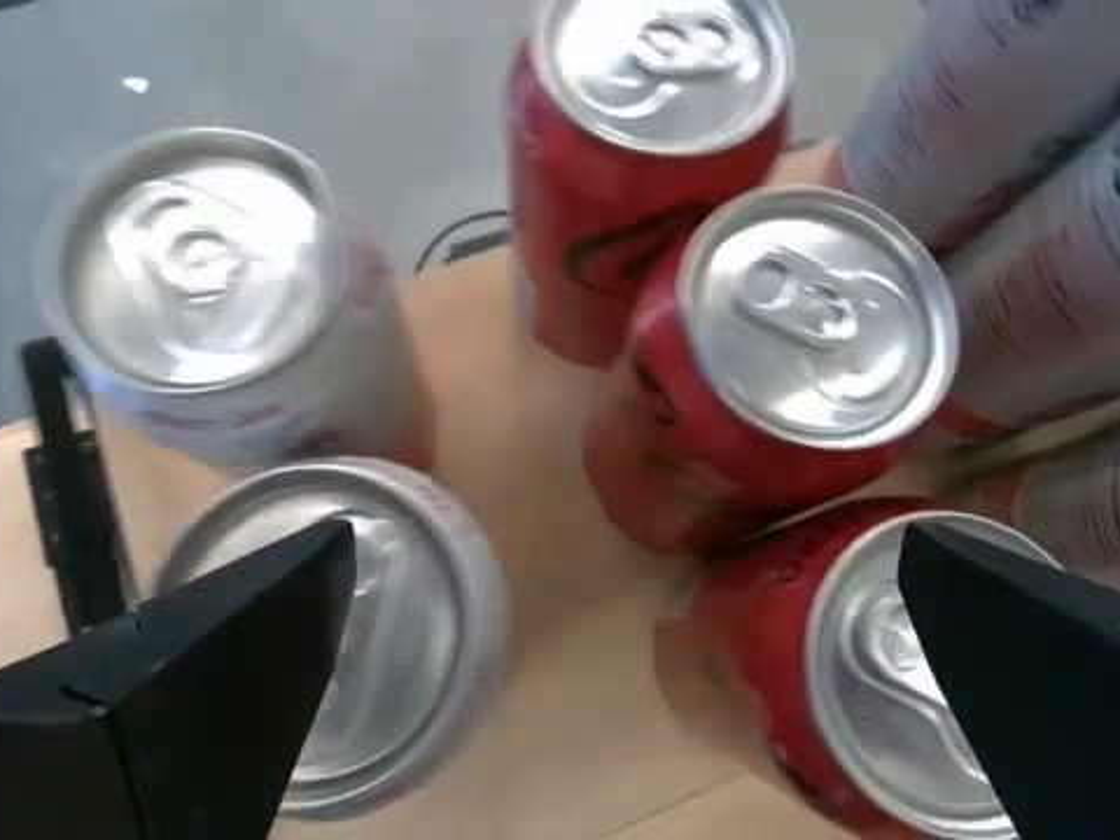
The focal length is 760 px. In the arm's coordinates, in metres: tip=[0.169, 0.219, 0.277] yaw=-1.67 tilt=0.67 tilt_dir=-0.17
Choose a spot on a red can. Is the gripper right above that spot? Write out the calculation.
Red can: at (792, 673)
Going straight down, the gripper lands at: (578, 625)
Gap right in the picture ≈ 0.030 m
Gap up in the picture ≈ -0.015 m
Picture right, in the arm's axes = (cos(yaw), sin(yaw)) = (cos(-1.67), sin(-1.67)) = (-0.099, -0.995)
Picture up, in the arm's axes = (-sin(yaw), cos(yaw)) = (0.995, -0.099)
Move = gap right * picture right + gap up * picture up = 0.030 * (-0.099, -0.995) + (-0.015) * (0.995, -0.099) = (-0.018, -0.028) m
New position = tip + move = (0.169, 0.219) + (-0.018, -0.028) = (0.151, 0.191) m
Distance to move = sqrt((-0.018)^2 + (-0.028)^2) = 0.033 m
Lined up (within 0.02 m)? 0.033 >= 0.02, so no
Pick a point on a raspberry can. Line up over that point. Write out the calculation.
Raspberry can: at (1016, 71)
Going straight down, the gripper lands at: (578, 625)
Gap right in the picture ≈ 0.092 m
Gap up in the picture ≈ 0.113 m
Picture right, in the arm's axes = (cos(yaw), sin(yaw)) = (cos(-1.67), sin(-1.67)) = (-0.099, -0.995)
Picture up, in the arm's axes = (-sin(yaw), cos(yaw)) = (0.995, -0.099)
Move = gap right * picture right + gap up * picture up = 0.092 * (-0.099, -0.995) + 0.113 * (0.995, -0.099) = (0.103, -0.103) m
New position = tip + move = (0.169, 0.219) + (0.103, -0.103) = (0.272, 0.116) m
Distance to move = sqrt(0.103^2 + (-0.103)^2) = 0.146 m
Already lined up (within 0.02 m)? 0.146 >= 0.02, so no
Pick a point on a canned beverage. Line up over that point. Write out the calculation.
Canned beverage: at (218, 288)
Going straight down, the gripper lands at: (578, 625)
Gap right in the picture ≈ -0.074 m
Gap up in the picture ≈ 0.052 m
Picture right, in the arm's axes = (cos(yaw), sin(yaw)) = (cos(-1.67), sin(-1.67)) = (-0.099, -0.995)
Picture up, in the arm's axes = (-sin(yaw), cos(yaw)) = (0.995, -0.099)
Move = gap right * picture right + gap up * picture up = -0.074 * (-0.099, -0.995) + 0.052 * (0.995, -0.099) = (0.059, 0.068) m
New position = tip + move = (0.169, 0.219) + (0.059, 0.068) = (0.228, 0.287) m
Distance to move = sqrt(0.059^2 + 0.068^2) = 0.090 m
Already lined up (within 0.02 m)? 0.090 >= 0.02, so no
